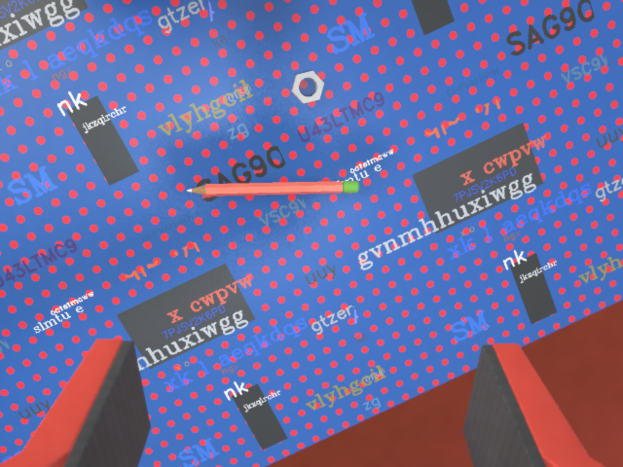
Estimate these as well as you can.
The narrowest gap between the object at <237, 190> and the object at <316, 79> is 0.045 m.
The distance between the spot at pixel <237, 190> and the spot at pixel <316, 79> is 0.078 m.
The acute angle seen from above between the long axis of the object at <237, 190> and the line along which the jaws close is 1°.
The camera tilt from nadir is 15°.
